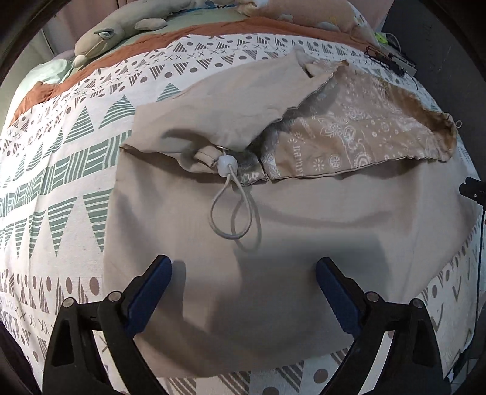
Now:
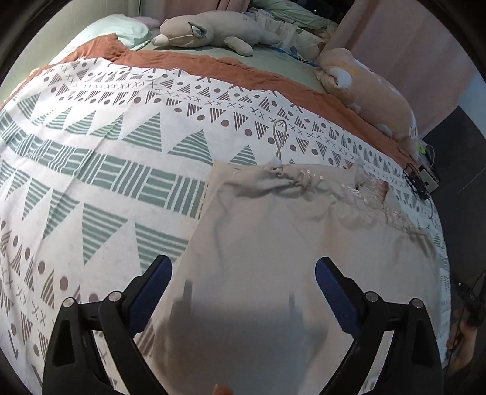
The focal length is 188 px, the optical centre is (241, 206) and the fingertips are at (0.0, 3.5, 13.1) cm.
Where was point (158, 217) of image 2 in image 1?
[99, 179]
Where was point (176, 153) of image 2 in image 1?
[105, 124]
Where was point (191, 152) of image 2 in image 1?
[117, 114]
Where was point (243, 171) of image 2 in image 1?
[165, 102]
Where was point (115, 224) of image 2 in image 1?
[70, 206]
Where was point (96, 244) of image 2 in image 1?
[60, 232]
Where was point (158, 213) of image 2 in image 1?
[98, 176]
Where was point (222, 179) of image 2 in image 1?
[143, 117]
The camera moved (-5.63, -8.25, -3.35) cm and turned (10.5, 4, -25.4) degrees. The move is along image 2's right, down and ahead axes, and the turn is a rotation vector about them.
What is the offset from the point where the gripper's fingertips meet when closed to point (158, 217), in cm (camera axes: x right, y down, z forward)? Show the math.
In image 1: (99, 179)
Lens distortion: too large to triangulate
Depth by eye: about 19.9 cm
Right of the camera: about -9.4 cm
Down from the camera: about 1.3 cm
Offset = (right, down, depth) - fingertips = (-9.4, 1.3, 19.9) - (0.0, 3.5, 13.1) = (-9.4, -2.2, 6.8) cm
Between the fingers? no
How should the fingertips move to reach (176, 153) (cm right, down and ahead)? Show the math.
In image 1: (105, 124)
Lens distortion: too large to triangulate
Depth by eye: about 24.4 cm
Right of the camera: about -9.1 cm
Down from the camera: about -7.3 cm
Offset = (right, down, depth) - fingertips = (-9.1, -7.3, 24.4) - (0.0, 3.5, 13.1) = (-9.1, -10.8, 11.3) cm
Between the fingers? no
